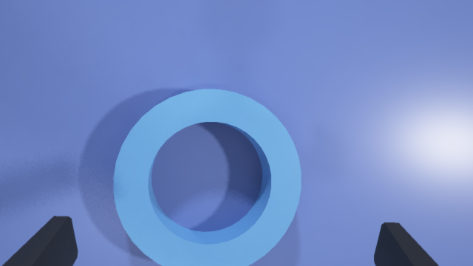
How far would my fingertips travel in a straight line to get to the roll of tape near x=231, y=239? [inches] Around 4.1 in, I'd say.
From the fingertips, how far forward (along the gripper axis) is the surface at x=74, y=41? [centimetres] Roughly 13.0 cm.
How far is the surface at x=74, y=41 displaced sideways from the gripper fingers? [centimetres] Should be 9.9 cm left.
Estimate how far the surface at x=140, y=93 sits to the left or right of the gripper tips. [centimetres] I'd say 5.9 cm left.
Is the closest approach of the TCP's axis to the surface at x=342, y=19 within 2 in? Nope.
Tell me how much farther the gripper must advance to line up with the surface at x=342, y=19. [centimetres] That'd be 16.5 cm.
